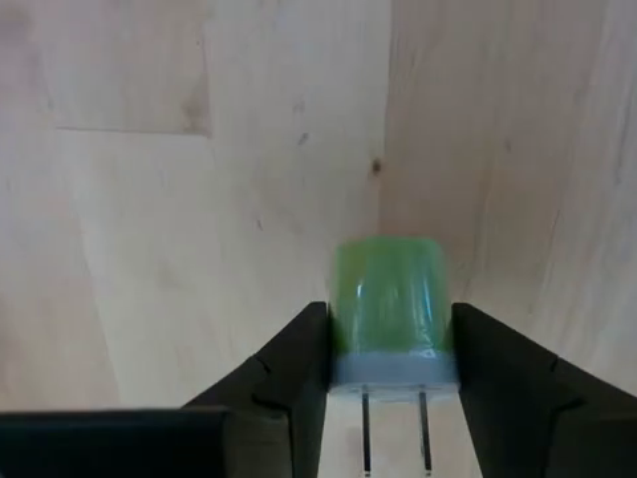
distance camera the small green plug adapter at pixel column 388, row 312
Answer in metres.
Depth: 0.091m.
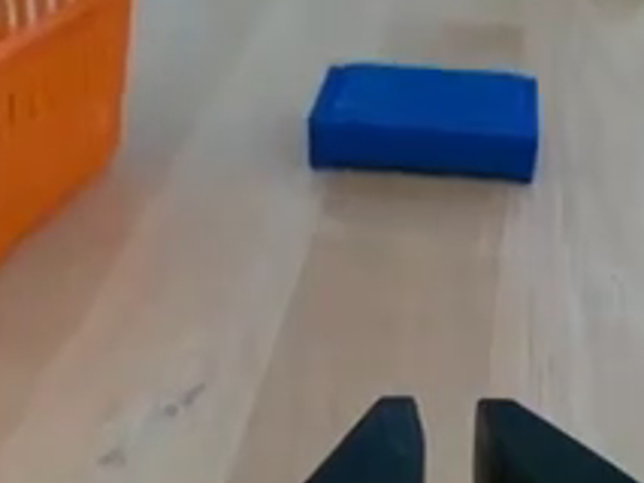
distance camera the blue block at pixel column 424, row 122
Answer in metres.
Depth: 0.261m.
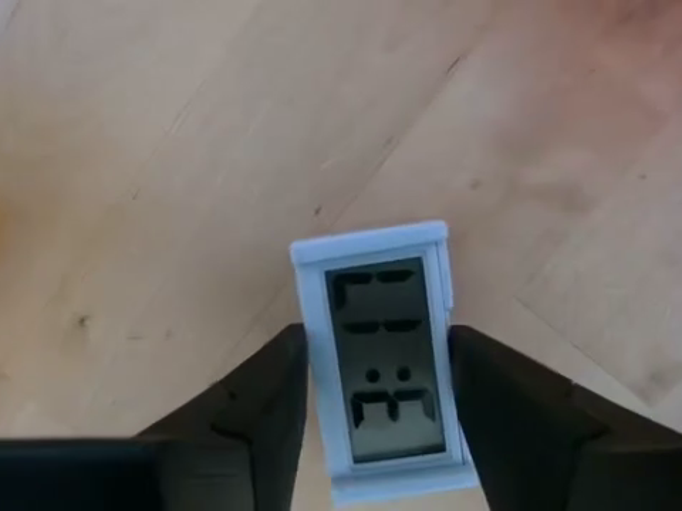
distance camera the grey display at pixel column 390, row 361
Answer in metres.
Depth: 0.106m.
